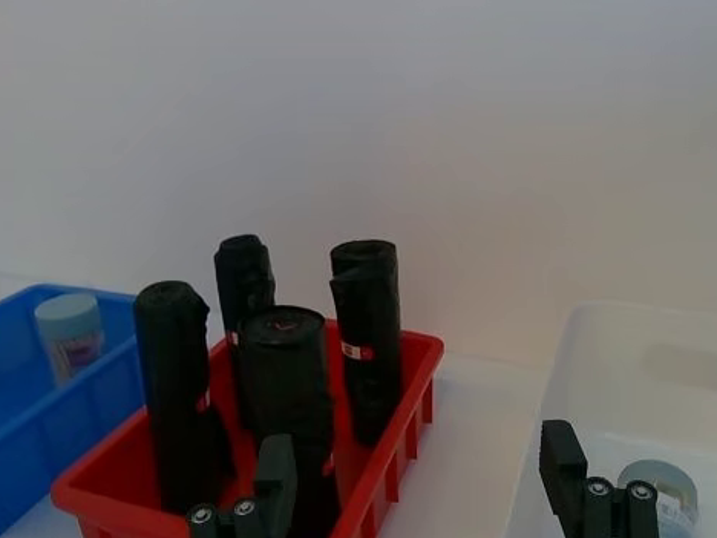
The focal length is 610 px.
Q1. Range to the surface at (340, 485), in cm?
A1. ~44.5 centimeters

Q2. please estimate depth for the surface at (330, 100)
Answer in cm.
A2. ~55.4 centimeters

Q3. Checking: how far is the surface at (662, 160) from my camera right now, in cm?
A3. ~45.8 centimeters

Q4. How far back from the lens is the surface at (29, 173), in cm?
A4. ~74.2 centimeters

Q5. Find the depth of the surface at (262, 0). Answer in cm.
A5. ~54.3 centimeters

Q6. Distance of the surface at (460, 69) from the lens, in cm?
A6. ~49.6 centimeters

